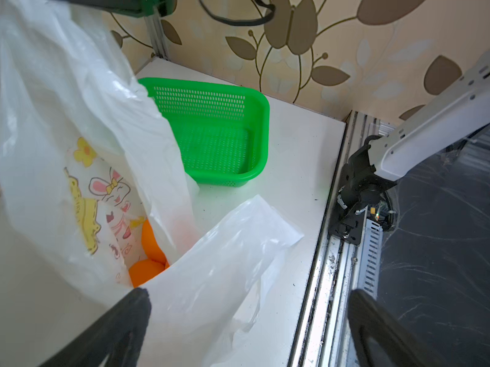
Which side would I find the bag at pixel 83,127 on relative to my fingers, left or right?
=> left
Is the gripper going to be short of the bag at pixel 83,127 even after moving 20 centimetres in the direction it points? (yes/no)
=> no
camera image wise should i go up or down to be aiming at the bag at pixel 83,127
=> up
